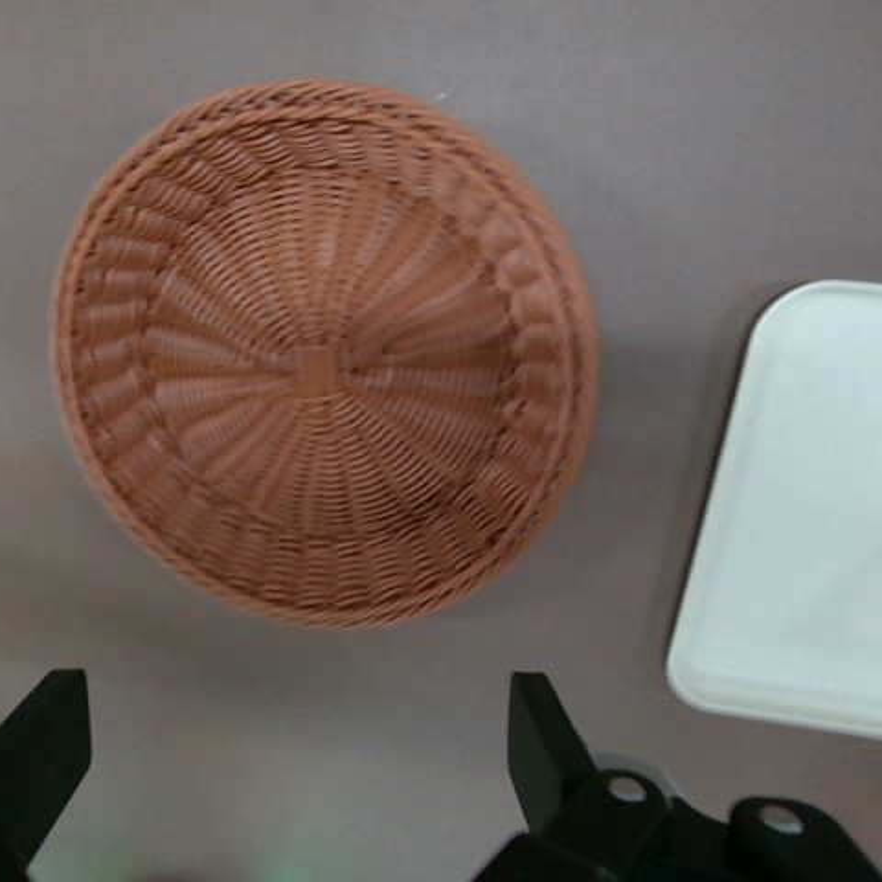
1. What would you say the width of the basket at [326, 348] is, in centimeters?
Around 28.6cm
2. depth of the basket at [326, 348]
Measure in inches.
Around 16.2in
